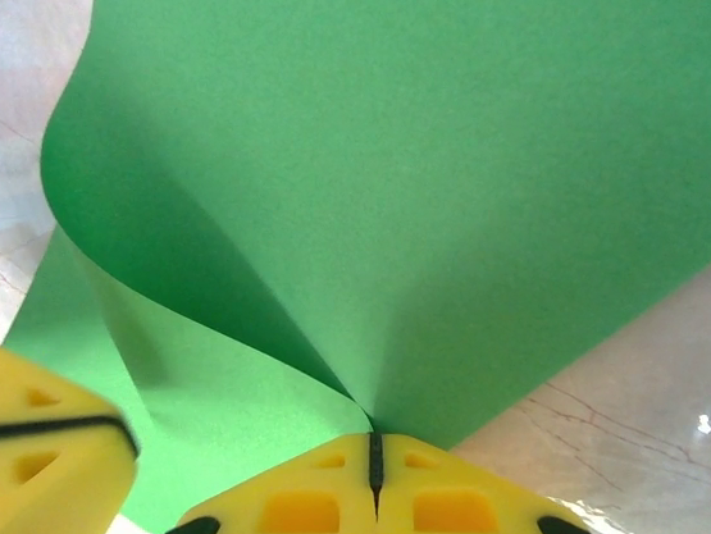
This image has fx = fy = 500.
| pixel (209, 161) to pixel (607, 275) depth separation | 2.7cm. |
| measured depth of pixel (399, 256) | 7.8cm. |
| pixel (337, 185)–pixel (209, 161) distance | 2.7cm. |
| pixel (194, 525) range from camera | 6.2cm. |
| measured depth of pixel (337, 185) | 7.9cm. |
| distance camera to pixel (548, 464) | 8.0cm. |
